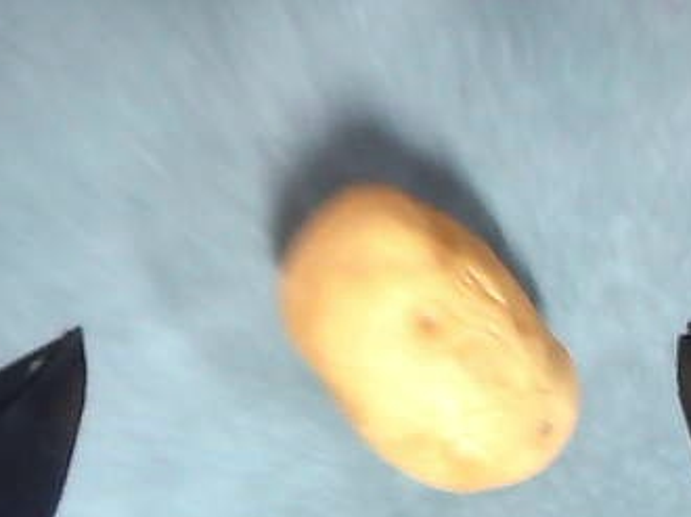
fingertips to the large tan-brown oval potato along approach axis: 0.089 m.
required lateral move for the large tan-brown oval potato: Right.
